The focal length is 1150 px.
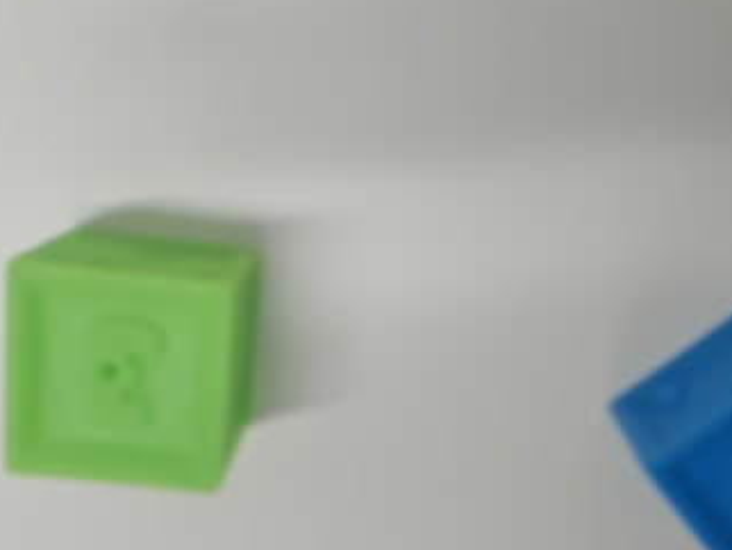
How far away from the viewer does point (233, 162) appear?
32.7 cm

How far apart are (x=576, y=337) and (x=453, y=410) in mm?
42

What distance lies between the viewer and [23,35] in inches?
12.77

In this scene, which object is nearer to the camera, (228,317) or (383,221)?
(228,317)

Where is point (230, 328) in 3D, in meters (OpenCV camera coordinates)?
(-0.034, 0.013, 0.287)

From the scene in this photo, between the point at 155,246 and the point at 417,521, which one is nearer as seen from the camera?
the point at 155,246

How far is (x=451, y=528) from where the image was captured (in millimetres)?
342

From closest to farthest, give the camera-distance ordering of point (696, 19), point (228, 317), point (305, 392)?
point (228, 317) → point (696, 19) → point (305, 392)

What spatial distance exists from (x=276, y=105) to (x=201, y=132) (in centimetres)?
2.2

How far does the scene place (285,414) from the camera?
13.36 inches

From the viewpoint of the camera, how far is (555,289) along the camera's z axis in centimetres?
32.7

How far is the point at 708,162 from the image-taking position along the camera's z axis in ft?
1.04

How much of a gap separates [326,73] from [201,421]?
0.10 m

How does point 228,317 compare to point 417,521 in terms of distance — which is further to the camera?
point 417,521

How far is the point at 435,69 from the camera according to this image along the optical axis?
1.048ft

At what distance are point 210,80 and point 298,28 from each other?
2.8cm

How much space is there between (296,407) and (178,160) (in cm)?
7.9

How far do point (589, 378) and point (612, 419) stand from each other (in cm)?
1.4

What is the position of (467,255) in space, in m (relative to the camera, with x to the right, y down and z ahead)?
(0.029, -0.005, 0.327)

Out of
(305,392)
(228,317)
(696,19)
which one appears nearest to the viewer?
(228,317)

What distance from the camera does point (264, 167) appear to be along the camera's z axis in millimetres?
327

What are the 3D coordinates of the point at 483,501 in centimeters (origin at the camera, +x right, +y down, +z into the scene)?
(3.5, 6.8, 34.0)

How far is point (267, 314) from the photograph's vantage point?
33.4 centimetres
